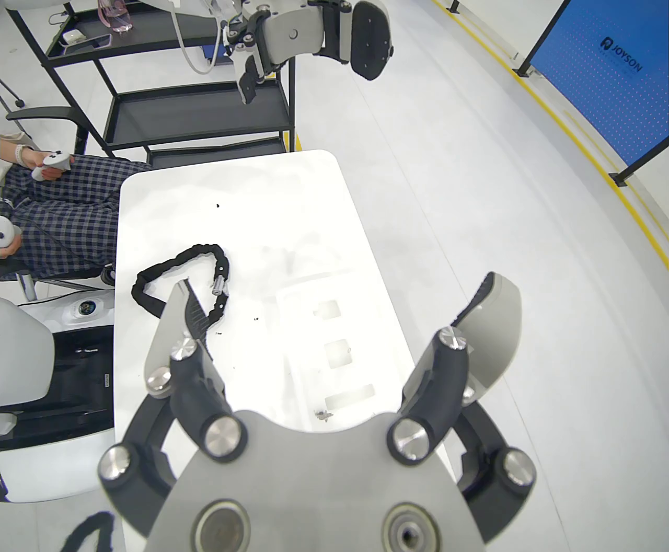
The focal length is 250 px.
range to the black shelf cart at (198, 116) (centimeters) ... 106.0
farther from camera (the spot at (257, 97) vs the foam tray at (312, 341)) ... spot at (257, 97)
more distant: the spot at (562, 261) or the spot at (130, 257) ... spot at (562, 261)
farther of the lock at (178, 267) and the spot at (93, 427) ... spot at (93, 427)
